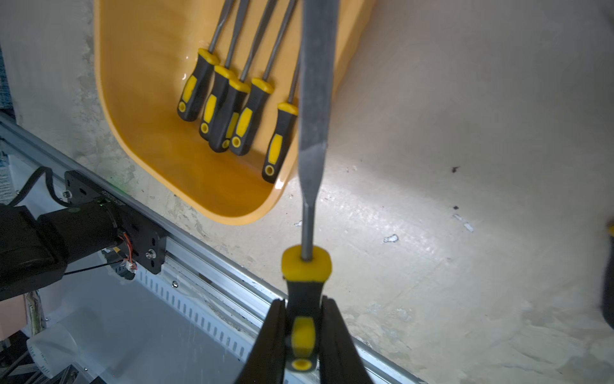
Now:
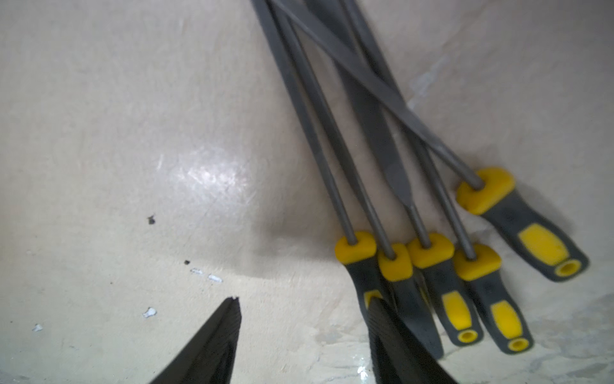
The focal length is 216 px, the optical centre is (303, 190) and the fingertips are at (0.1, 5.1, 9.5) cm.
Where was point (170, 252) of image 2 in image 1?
[448, 196]
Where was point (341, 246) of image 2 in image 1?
out of view
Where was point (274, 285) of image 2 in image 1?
[517, 249]
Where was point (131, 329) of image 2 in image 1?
[365, 247]
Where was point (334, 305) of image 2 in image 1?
[565, 286]
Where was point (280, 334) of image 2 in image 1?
[490, 297]
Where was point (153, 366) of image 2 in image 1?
[352, 286]
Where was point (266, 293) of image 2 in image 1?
[504, 253]
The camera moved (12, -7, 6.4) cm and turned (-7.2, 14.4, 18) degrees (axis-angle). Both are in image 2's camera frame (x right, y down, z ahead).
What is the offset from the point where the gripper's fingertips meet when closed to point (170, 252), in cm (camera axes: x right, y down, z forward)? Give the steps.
In image 1: (448, 196)
Lens distortion: small
Corrected for the turn = (448, 196) rotated by (7.2, -14.4, -18) degrees = (373, 137)
Disparity in x = 373 − 170 = 203 px
Pixels from centre = 373 − 303 = 70 px
Depth = (focal length × move right − pixels from centre × move ahead) ÷ disparity = (216 × 12 − 70 × 6.4) ÷ 203 = (2592 − 448) ÷ 203 = 2144 ÷ 203 = 10.6 cm
Right of the camera ≈ -6.6 cm
Down from the camera ≈ 2.8 cm
Offset = (right, down, depth) − fingertips = (-6.6, 2.8, 10.6) − (0.1, 5.1, 9.5) = (-6.7, -2.3, 1.1) cm
Between the fingers? no
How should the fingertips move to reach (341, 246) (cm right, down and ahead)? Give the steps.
In image 1: out of view, so can't triangulate
Depth ≈ 9.2 cm
Right of the camera ≈ 1.6 cm
Down from the camera ≈ 2.2 cm
Offset = (right, down, depth) − fingertips = (1.6, 2.2, 9.2) − (0.1, 5.1, 9.5) = (1.5, -2.9, -0.3) cm
Between the fingers? no
